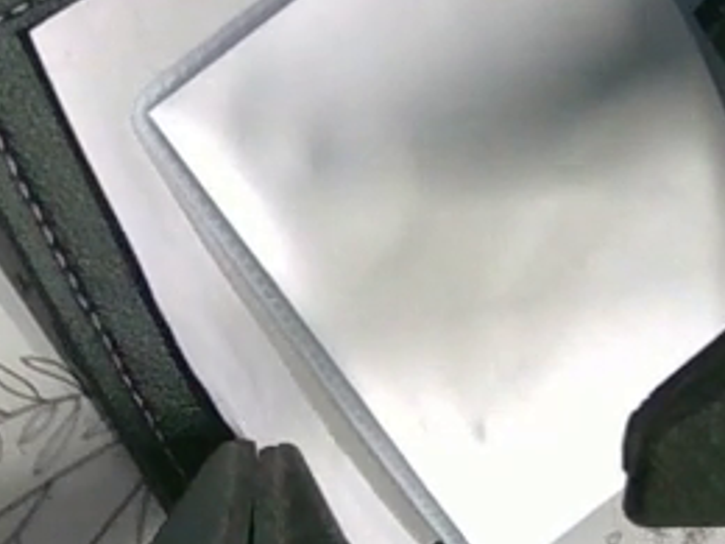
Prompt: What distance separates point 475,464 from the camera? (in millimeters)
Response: Close to 164 mm.

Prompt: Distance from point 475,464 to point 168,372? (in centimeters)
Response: About 4.7 cm.

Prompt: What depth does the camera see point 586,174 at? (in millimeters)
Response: 158 mm from the camera.

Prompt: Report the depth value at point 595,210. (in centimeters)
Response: Somewhere near 16.0 cm.

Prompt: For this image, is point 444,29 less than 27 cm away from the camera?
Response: yes

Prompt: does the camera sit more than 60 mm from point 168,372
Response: yes

